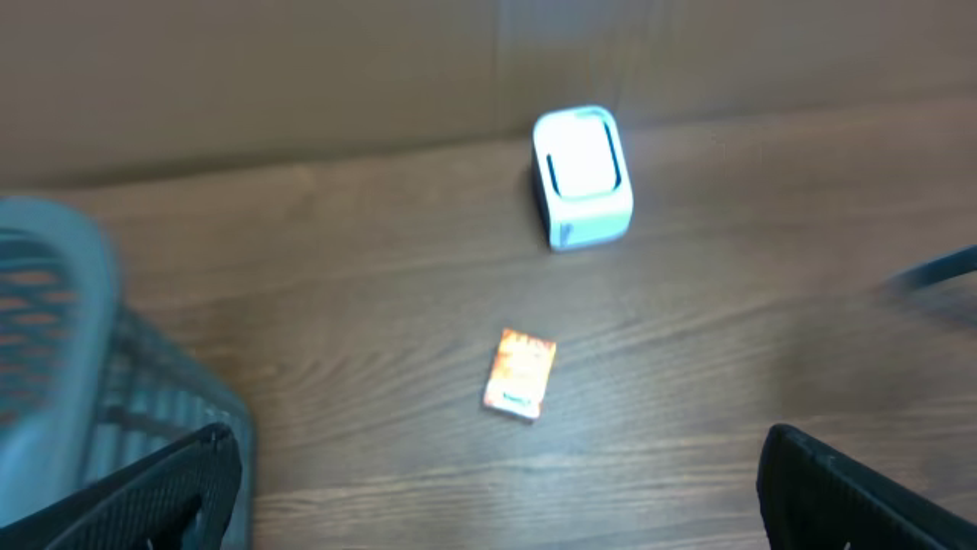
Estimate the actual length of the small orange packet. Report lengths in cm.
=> 7.3
